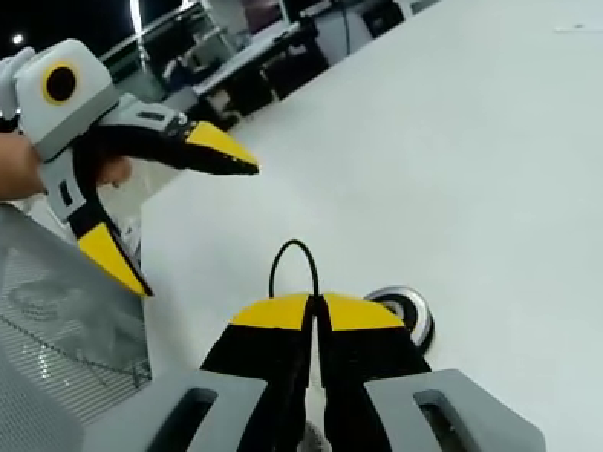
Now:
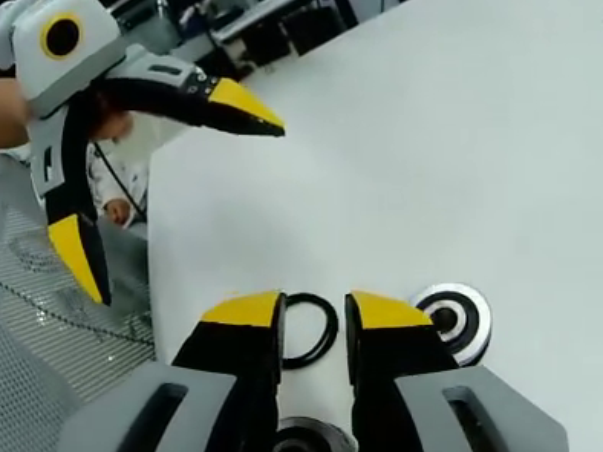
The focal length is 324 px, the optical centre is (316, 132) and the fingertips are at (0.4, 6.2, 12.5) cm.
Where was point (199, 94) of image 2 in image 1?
[178, 136]
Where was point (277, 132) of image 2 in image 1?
[251, 170]
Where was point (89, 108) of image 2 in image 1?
[90, 152]
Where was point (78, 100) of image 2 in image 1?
[80, 143]
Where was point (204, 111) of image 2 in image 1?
[185, 153]
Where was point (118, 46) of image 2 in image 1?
[111, 93]
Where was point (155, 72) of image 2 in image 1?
[142, 119]
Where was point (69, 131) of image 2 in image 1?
[78, 167]
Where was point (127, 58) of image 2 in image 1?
[120, 105]
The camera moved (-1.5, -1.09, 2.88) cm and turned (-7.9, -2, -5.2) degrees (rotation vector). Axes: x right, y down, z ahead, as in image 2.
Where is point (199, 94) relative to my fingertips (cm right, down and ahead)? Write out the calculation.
Same point in image 1: (178, 136)
Lens distortion: too large to triangulate
Estimated depth ≈ 18.1 cm
Right of the camera ≈ -6.9 cm
Down from the camera ≈ -2.2 cm
Offset = (right, down, depth) - fingertips = (-6.9, -2.2, 18.1) - (0.4, 6.2, 12.5) = (-7.3, -8.4, 5.6) cm
Is that point where the fingertips would close? no
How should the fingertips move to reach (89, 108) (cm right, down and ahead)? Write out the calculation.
Same point in image 1: (90, 152)
Lens distortion: too large to triangulate
Estimated depth ≈ 19.4 cm
Right of the camera ≈ -16.6 cm
Down from the camera ≈ -1.8 cm
Offset = (right, down, depth) - fingertips = (-16.6, -1.8, 19.4) - (0.4, 6.2, 12.5) = (-17.0, -8.0, 6.9) cm
Is that point where the fingertips would close? no
